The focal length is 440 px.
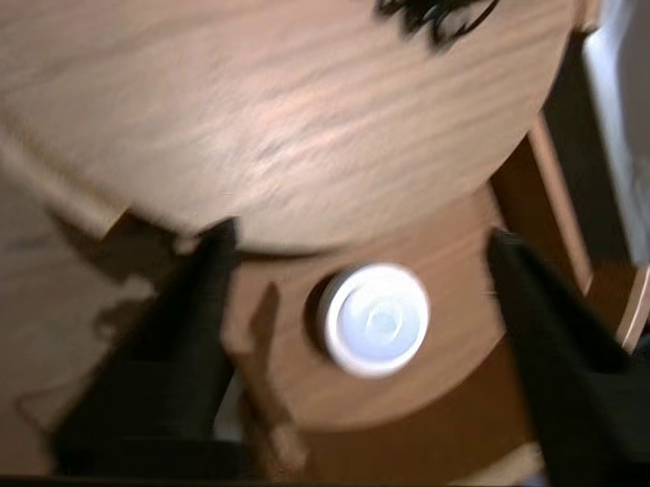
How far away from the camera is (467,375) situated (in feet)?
1.247

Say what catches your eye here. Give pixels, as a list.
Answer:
- open wooden drawer (300, 399)

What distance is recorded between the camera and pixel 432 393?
14.67 inches

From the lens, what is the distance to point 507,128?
267mm

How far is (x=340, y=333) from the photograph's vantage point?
29.9 cm

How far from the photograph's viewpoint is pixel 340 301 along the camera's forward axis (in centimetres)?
29.9
